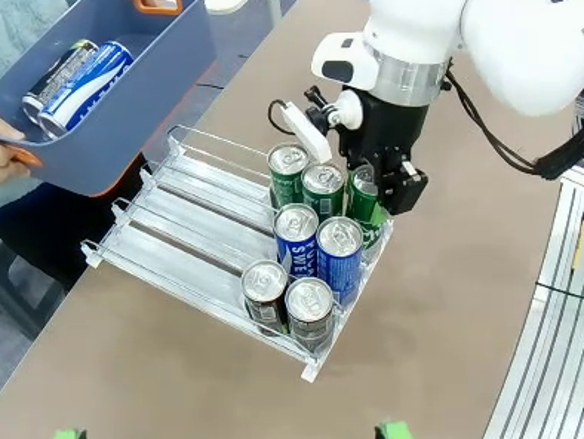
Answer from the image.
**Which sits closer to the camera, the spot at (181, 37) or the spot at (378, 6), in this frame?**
the spot at (378, 6)

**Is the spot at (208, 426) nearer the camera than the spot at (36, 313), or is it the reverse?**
the spot at (208, 426)

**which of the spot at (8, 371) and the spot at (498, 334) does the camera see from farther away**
the spot at (8, 371)

